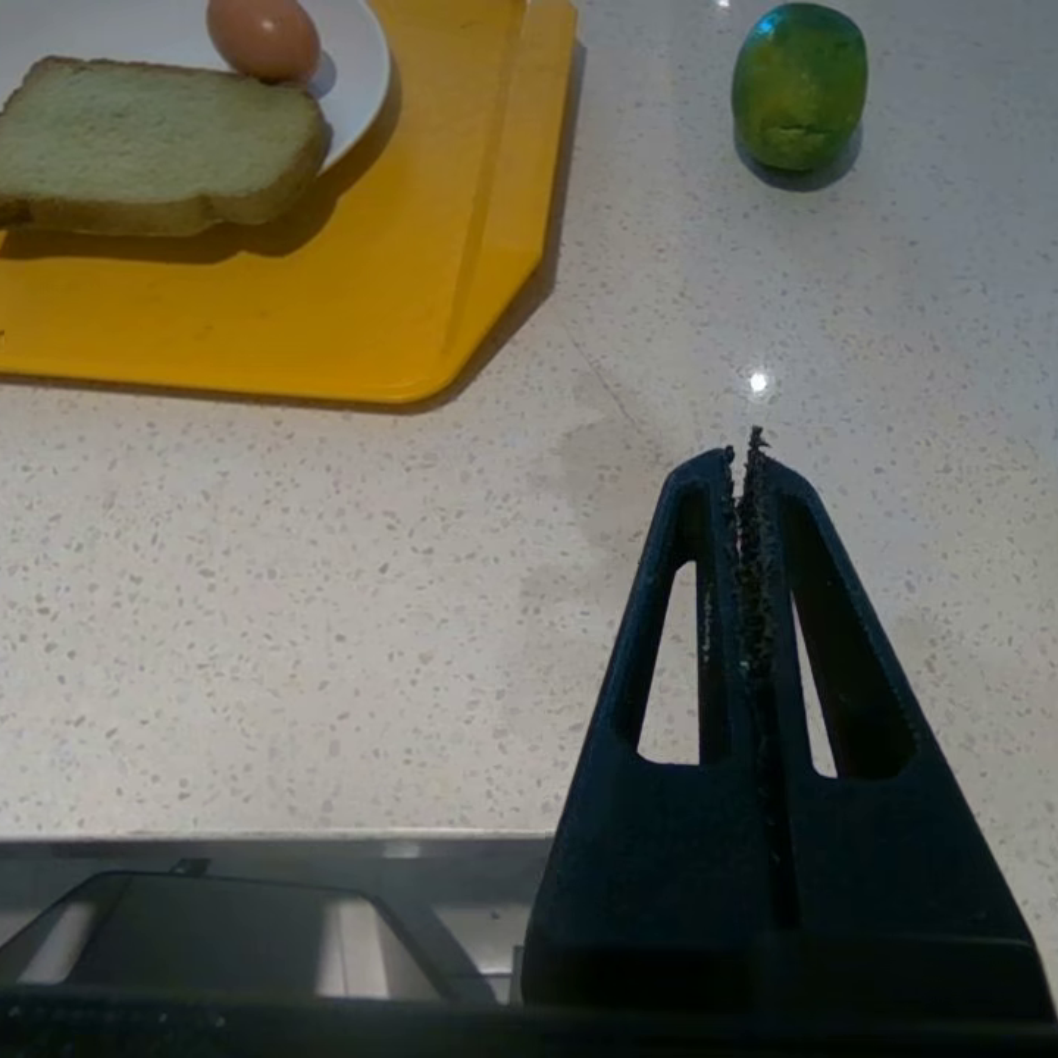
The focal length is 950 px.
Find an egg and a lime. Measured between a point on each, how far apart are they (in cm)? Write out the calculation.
Egg: at (269, 56), depth ≈ 42.4 cm
Lime: at (798, 83), depth ≈ 41.5 cm
Difference in the image plane ≈ 23.9 cm
Depth difference = 42.4 − 41.5 = 0.9 cm
Straight-line distance = √(difference in the image plane² + depth difference²) = √(23.9² + 0.9²) = 23.9 cm
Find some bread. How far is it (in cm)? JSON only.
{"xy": [132, 149], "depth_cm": 39.1}
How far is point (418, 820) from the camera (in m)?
0.308
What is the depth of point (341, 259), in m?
0.415
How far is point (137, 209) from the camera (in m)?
0.378
